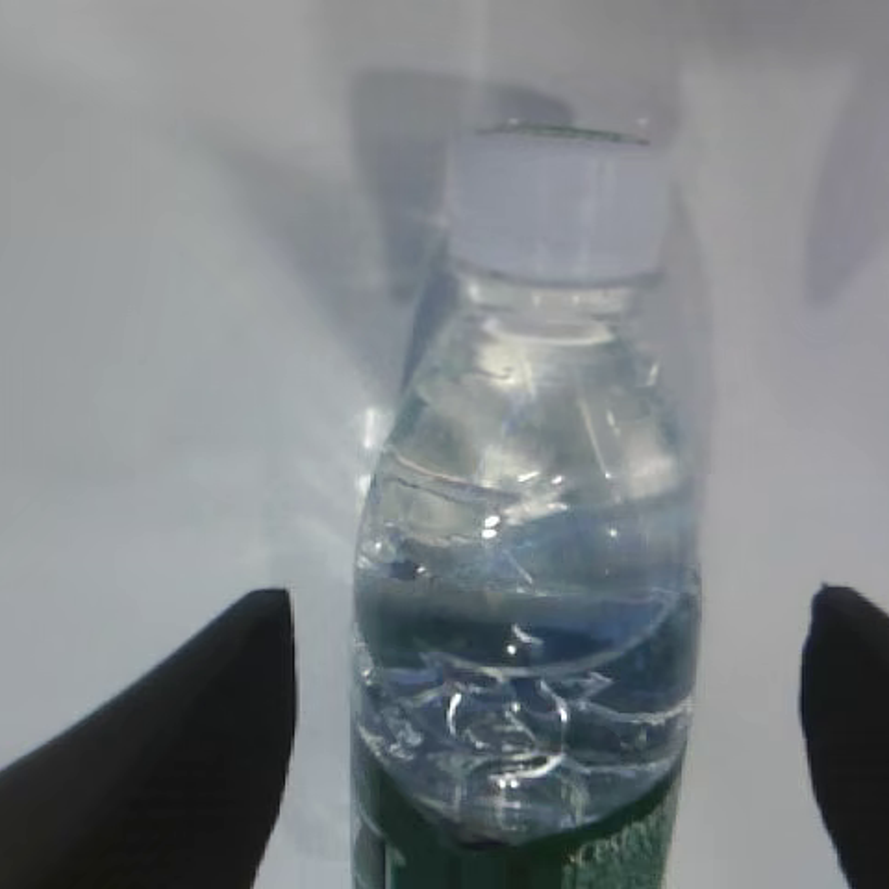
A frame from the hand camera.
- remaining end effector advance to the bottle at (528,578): 1.6 cm
